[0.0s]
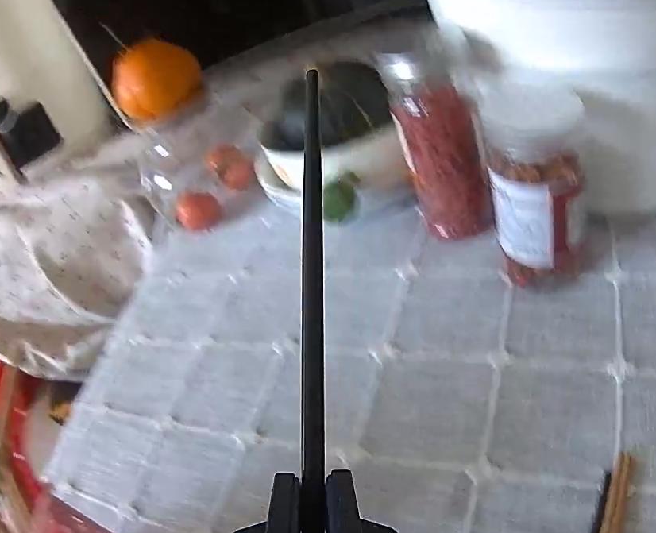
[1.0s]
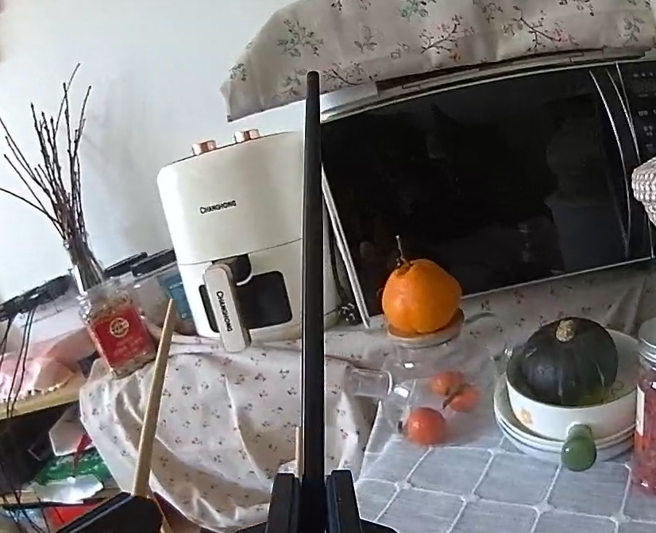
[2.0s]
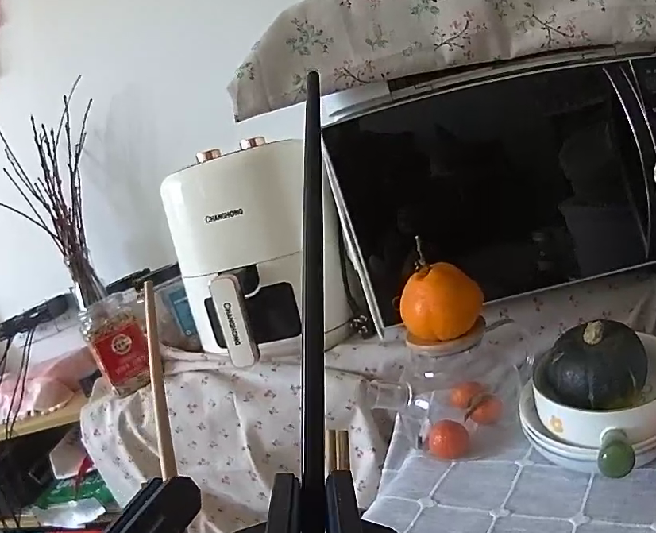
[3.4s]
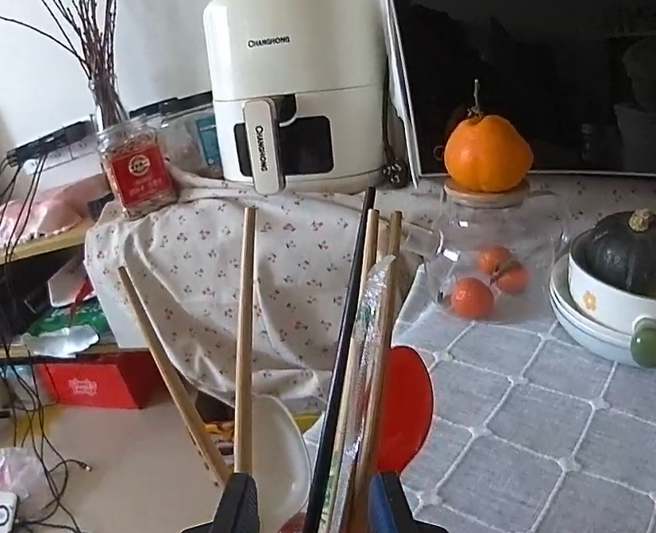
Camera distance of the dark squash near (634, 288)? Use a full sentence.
Looking through the camera, the dark squash near (634, 288) is about 34.8 centimetres away.
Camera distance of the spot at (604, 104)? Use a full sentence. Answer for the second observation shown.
The camera is separated from the spot at (604, 104) by 47.6 centimetres.
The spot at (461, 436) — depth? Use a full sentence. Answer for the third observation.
From where the picture was taken, the spot at (461, 436) is about 46.1 centimetres away.
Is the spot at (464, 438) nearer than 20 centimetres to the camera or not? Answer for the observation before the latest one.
no
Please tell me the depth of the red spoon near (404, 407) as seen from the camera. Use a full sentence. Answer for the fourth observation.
The camera sees the red spoon near (404, 407) at a depth of 16.9 centimetres.
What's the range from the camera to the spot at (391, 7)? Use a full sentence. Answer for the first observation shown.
The range from the camera to the spot at (391, 7) is 48.2 centimetres.
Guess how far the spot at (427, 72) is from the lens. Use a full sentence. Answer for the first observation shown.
In camera coordinates, the spot at (427, 72) has a depth of 27.4 centimetres.
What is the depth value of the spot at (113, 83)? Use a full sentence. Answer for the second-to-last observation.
From the lens, the spot at (113, 83) is about 87.9 centimetres away.
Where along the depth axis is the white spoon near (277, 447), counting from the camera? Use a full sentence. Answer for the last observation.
The white spoon near (277, 447) appears at a camera distance of 17.8 centimetres.
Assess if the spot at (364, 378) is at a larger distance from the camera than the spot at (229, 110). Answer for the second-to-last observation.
no
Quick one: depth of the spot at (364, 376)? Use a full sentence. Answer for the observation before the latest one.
The distance between the lens and the spot at (364, 376) is 59.0 centimetres.
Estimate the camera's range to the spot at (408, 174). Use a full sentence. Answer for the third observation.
In camera coordinates, the spot at (408, 174) has a depth of 51.9 centimetres.
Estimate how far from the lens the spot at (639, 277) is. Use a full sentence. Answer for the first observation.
Looking through the camera, the spot at (639, 277) is about 27.3 centimetres away.
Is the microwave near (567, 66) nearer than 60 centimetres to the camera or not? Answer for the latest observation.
yes
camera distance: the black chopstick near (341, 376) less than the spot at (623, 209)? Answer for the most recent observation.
yes
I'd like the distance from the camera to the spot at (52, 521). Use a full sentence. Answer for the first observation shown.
From the lens, the spot at (52, 521) is about 18.0 centimetres away.
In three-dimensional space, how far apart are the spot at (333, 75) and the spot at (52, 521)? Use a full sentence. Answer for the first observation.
distance from the spot at (333, 75) to the spot at (52, 521) is roughly 36.6 centimetres
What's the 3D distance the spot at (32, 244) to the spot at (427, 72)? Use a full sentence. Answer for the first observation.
The spot at (32, 244) and the spot at (427, 72) sit about 53.5 centimetres from each other.
